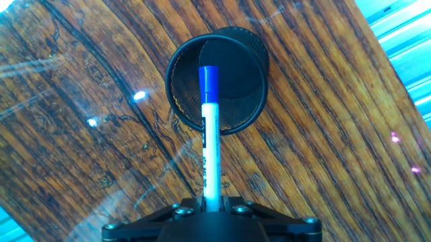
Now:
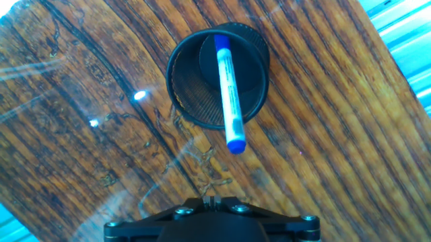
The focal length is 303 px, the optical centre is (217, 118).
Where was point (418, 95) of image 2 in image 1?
[416, 103]
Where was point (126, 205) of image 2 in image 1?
[122, 207]
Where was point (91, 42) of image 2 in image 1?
[90, 43]
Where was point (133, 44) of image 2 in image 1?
[133, 47]
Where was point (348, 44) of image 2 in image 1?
[348, 50]
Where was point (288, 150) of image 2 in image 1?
[286, 156]
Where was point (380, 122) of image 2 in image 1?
[378, 129]
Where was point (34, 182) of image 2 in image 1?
[31, 182]
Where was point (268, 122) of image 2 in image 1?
[266, 126]
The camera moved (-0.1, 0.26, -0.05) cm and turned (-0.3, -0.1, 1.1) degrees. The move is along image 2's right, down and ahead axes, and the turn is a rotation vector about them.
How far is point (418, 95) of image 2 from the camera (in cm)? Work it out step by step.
Match in image 1: (416, 103)
Lens distortion: small
Corrected for the turn = (416, 103) rotated by (0.3, 0.1, -1.1) degrees = (416, 98)
Disparity in y = 98 - 95 = 3 px, too small to triangulate
Estimated depth ≈ 32.4 cm
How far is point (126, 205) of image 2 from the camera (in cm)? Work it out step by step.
Match in image 1: (122, 207)
Lens distortion: small
Corrected for the turn = (122, 207) rotated by (0.3, 0.1, -1.1) degrees = (124, 207)
Disparity in x = 124 - 126 = -2 px, too small to triangulate
Estimated depth ≈ 46.1 cm
